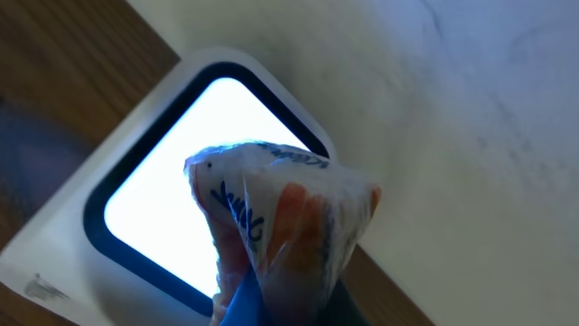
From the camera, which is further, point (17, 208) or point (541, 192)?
point (541, 192)

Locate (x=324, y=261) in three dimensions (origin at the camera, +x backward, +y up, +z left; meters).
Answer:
(-0.070, -0.021, -0.007)

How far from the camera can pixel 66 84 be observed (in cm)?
16.8

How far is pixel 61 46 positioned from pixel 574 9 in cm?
22.7

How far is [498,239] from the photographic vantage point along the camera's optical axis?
20.6 cm

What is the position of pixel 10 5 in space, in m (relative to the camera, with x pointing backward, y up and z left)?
(-0.161, 0.079, 0.141)

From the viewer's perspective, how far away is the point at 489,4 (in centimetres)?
12.3

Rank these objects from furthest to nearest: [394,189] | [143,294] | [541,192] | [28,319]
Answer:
1. [394,189]
2. [541,192]
3. [28,319]
4. [143,294]

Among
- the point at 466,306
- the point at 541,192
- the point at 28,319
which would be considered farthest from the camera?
the point at 466,306

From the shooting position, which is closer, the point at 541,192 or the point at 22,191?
the point at 22,191

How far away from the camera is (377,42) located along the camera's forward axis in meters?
0.152

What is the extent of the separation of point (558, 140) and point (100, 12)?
24.8cm

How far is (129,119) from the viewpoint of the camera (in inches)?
4.23

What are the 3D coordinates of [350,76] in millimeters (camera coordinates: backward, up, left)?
(-171, 45, -32)

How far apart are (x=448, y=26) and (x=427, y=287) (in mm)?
230

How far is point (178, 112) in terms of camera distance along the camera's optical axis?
4.53 inches

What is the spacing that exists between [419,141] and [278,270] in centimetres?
13.8

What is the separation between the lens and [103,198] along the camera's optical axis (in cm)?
10.4

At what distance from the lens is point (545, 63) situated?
0.128m

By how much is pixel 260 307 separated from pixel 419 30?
0.419 feet

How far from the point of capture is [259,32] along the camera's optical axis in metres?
0.175

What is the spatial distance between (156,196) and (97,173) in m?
0.020

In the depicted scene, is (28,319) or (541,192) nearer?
(28,319)
